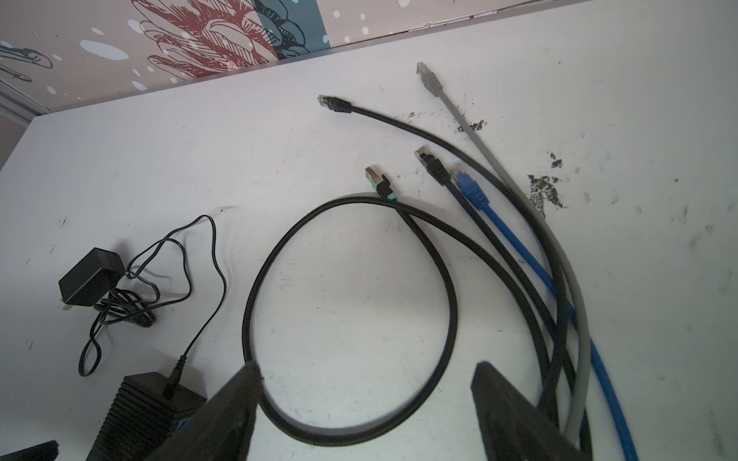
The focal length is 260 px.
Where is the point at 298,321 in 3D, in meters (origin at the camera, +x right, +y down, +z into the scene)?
(-0.061, 0.078, 0.229)

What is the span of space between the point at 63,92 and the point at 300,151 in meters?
0.560

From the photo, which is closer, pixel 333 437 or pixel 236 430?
pixel 236 430

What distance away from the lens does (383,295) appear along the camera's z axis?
0.220 meters

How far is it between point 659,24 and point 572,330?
29.5 cm

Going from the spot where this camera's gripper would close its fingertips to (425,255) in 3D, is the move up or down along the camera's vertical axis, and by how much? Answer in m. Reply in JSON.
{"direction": "up", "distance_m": 0.027}

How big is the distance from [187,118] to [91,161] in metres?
0.173

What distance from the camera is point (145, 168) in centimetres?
35.9

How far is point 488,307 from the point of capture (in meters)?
0.198

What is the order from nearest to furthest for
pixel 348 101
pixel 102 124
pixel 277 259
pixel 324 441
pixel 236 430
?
pixel 236 430, pixel 324 441, pixel 277 259, pixel 348 101, pixel 102 124

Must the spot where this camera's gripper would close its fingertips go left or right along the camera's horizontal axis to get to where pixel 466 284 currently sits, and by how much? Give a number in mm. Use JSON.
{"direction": "right", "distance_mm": 80}

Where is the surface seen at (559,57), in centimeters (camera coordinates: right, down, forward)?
(19.5, -16.1, 26.3)

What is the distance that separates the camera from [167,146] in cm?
36.4

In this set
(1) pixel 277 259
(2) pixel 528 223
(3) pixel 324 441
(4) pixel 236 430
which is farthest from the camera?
(1) pixel 277 259

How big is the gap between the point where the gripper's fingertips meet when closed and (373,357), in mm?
120

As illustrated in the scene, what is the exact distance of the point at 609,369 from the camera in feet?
0.554

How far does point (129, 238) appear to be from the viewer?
0.316 meters

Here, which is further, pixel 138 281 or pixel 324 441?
pixel 138 281

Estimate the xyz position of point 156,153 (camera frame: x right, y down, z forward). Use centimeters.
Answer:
(-29.8, -9.7, 36.4)

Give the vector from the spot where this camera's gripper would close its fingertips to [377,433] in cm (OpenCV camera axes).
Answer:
(0.8, 8.5, 8.7)

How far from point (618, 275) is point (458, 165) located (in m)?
0.140

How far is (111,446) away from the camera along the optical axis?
0.661ft

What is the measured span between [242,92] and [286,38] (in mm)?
101

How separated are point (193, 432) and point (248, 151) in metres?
0.309

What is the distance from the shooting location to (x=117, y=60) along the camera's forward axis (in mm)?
431

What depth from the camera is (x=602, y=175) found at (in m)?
0.213

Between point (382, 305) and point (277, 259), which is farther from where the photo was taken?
point (277, 259)
